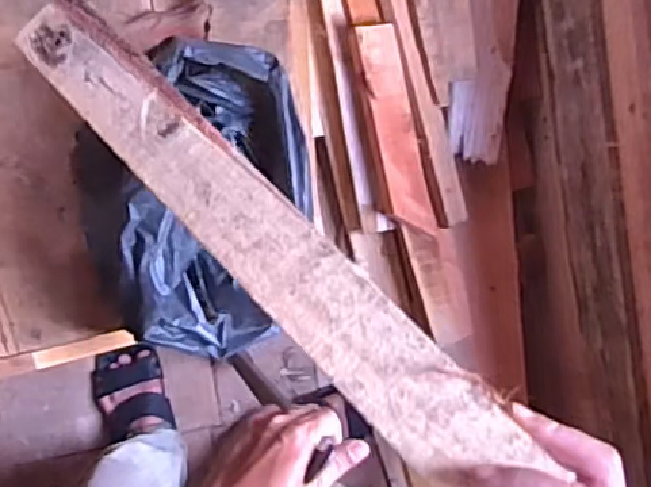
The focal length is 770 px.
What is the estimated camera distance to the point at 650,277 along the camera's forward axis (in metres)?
1.090

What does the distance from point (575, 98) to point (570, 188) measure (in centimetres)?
14.8

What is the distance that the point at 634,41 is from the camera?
1049 mm

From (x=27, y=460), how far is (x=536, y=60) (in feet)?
3.465

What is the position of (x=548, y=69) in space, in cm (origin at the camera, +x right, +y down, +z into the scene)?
(35.8, -28.0, 127.7)

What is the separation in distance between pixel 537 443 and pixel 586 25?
3.031ft

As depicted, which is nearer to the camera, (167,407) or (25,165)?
(25,165)

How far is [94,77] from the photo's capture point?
0.446 m

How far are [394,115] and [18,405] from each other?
77.4 cm

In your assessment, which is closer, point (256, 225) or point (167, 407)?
point (256, 225)

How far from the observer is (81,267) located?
2.147ft

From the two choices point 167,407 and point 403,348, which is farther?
point 167,407

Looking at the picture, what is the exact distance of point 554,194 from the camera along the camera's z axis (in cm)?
132.3

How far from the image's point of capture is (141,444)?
105.1 cm

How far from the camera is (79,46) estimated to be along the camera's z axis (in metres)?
0.452

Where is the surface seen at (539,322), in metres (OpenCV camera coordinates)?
(0.367, 0.137, 1.353)

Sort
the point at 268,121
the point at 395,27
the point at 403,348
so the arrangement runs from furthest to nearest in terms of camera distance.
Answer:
the point at 395,27
the point at 268,121
the point at 403,348

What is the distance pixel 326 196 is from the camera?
4.329 ft

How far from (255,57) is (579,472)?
1.290 feet

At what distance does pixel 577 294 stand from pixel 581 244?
0.309ft

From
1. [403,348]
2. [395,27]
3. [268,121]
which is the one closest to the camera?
[403,348]

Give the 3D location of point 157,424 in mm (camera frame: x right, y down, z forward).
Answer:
(-273, 293, 1230)

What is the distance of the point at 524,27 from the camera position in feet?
4.295
